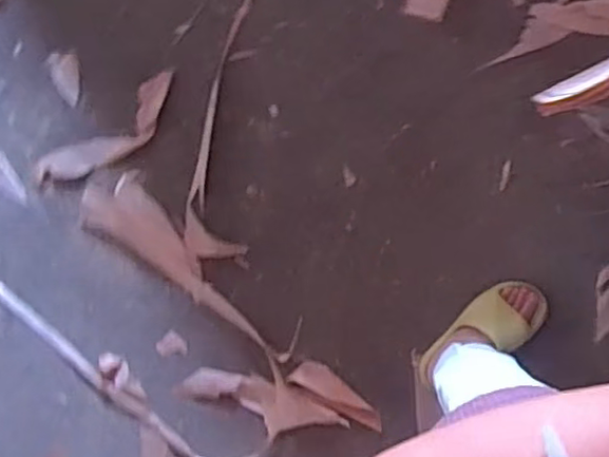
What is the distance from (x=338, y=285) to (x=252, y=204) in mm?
221

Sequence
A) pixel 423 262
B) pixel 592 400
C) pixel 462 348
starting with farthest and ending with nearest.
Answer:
pixel 423 262 → pixel 462 348 → pixel 592 400

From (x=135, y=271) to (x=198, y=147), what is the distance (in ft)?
0.859

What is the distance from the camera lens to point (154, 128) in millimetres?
1287

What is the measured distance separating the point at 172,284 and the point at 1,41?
25.52 inches

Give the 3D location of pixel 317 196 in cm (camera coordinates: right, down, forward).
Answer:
(2.5, -5.8, 124.5)

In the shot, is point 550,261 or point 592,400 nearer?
point 592,400

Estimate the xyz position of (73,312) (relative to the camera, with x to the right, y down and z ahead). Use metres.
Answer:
(-0.439, 0.162, 1.345)

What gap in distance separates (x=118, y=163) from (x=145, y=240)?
150 mm

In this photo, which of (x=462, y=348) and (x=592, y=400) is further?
(x=462, y=348)

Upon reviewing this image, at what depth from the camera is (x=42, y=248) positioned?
136.2cm

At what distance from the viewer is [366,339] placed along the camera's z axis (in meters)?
1.222

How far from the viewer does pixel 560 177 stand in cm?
116.9

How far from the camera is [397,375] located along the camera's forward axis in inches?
47.83

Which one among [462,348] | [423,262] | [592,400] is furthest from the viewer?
[423,262]

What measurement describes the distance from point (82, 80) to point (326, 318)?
26.04 inches

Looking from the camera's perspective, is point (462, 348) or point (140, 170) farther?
point (140, 170)

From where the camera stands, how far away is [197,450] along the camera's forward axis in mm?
1279

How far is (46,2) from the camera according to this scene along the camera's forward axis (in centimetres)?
139.6

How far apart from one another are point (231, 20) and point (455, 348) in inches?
28.34

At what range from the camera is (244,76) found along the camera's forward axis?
4.175ft

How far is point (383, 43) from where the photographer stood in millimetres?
1222

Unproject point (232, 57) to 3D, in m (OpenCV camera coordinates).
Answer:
(-0.130, -0.315, 1.273)
